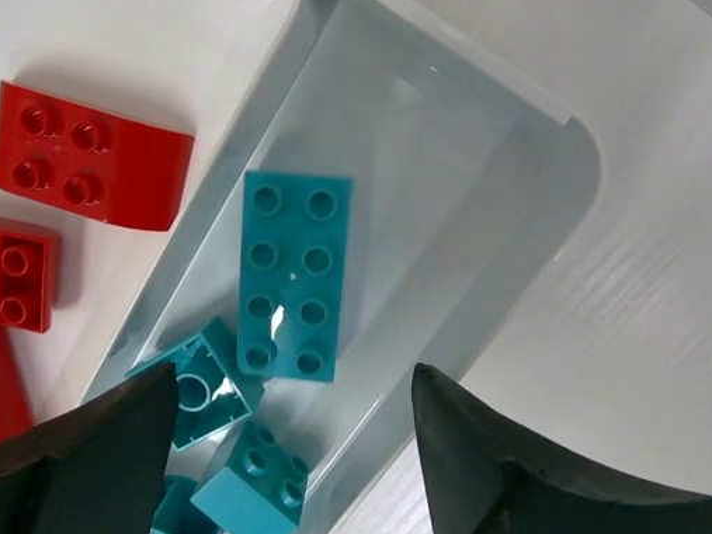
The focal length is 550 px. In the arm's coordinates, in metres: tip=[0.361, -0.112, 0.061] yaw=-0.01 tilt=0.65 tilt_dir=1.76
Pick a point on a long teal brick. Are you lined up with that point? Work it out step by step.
Long teal brick: at (294, 273)
Going straight down, the gripper lands at: (306, 353)
Gap right in the picture ≈ -0.003 m
Gap up in the picture ≈ 0.025 m
Picture right, in the arm's axes = (cos(yaw), sin(yaw)) = (cos(-0.01), sin(-0.01)) = (1.000, -0.010)
Picture up, in the arm's axes = (-sin(yaw), cos(yaw)) = (0.010, 1.000)
Move = gap right × picture right + gap up × picture up = -0.003 × (1.000, -0.010) + 0.025 × (0.010, 1.000) = (-0.003, 0.025) m
Goal = tip + move = (0.361, -0.112) + (-0.003, 0.025) = (0.358, -0.087) m
Distance to move = √((-0.003)² + 0.025²) = 0.025 m
Lined up (within 0.02 m)? 0.025 ≥ 0.02, so no
